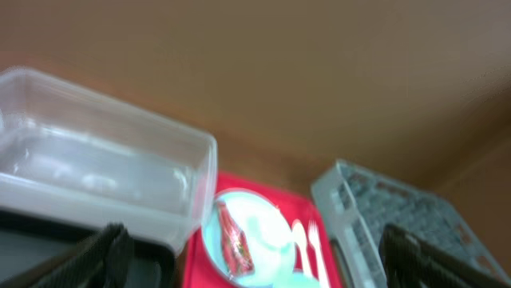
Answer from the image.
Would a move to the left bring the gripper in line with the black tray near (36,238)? yes
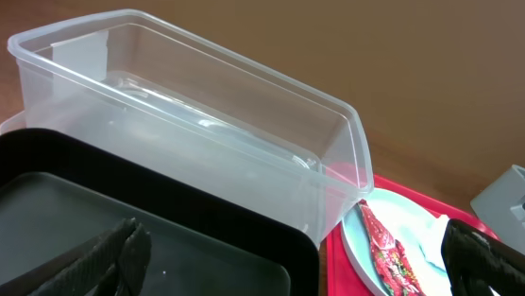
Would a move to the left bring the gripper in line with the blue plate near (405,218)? no
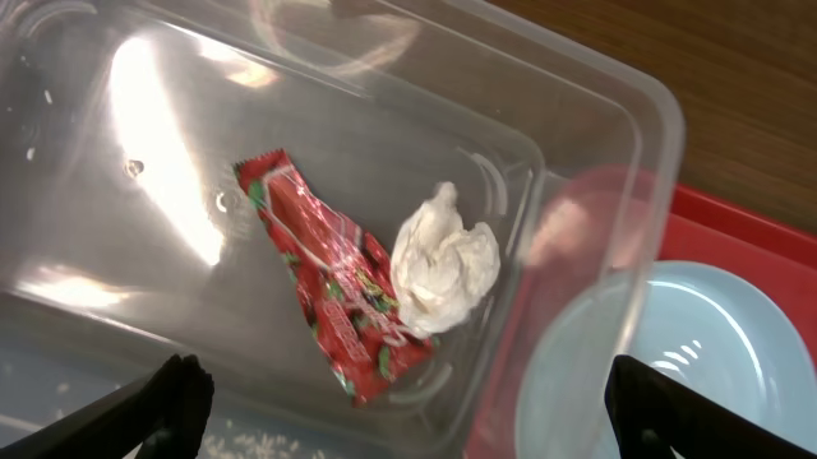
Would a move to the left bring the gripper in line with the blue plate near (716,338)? no
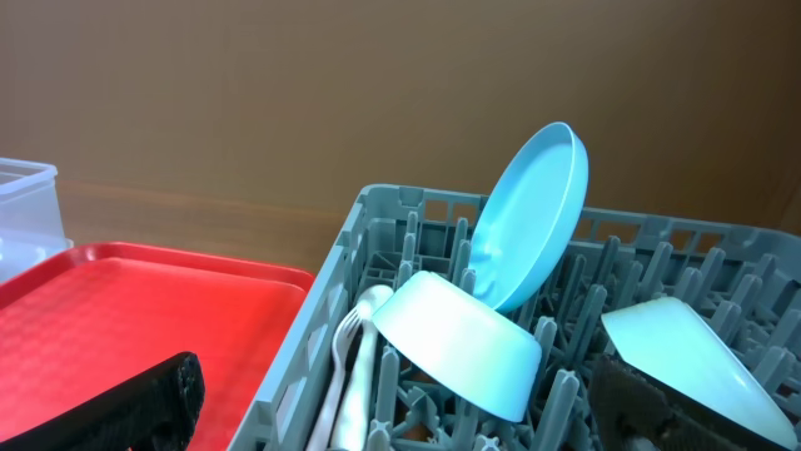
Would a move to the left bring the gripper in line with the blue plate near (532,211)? no
